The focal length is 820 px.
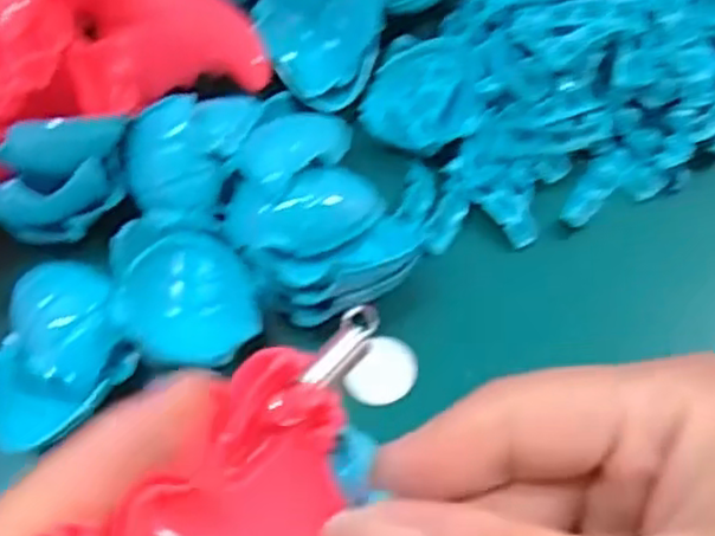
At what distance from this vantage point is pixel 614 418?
0.153 metres

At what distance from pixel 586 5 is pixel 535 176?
2.29 inches

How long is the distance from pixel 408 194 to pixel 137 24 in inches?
3.97

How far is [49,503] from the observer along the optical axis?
13.5 cm

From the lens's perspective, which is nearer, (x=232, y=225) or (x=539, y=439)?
(x=539, y=439)

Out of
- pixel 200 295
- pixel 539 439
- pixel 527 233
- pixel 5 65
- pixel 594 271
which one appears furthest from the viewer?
pixel 594 271

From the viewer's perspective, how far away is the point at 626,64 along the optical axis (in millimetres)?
266

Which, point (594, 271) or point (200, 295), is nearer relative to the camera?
point (200, 295)

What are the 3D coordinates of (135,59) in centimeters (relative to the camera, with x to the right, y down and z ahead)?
(-6.9, -6.5, 25.3)

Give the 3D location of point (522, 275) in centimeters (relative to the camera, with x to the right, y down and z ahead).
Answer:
(5.7, 0.2, 28.5)

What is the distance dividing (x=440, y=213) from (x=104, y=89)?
111 millimetres

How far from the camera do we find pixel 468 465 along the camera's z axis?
157mm

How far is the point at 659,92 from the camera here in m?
0.263

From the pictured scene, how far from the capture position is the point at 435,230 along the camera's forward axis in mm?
263

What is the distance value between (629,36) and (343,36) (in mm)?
94

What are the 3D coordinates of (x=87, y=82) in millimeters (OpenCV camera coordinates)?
(-81, -55, 243)

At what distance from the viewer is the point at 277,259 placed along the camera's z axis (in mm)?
242

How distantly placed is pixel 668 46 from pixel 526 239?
7.7 centimetres

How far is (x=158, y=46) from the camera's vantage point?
0.256 m

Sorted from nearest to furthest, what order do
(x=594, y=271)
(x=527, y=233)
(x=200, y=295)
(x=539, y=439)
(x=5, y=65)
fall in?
(x=539, y=439), (x=5, y=65), (x=200, y=295), (x=527, y=233), (x=594, y=271)

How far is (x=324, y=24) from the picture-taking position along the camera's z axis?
28.0 cm

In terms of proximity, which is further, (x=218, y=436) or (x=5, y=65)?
(x=5, y=65)
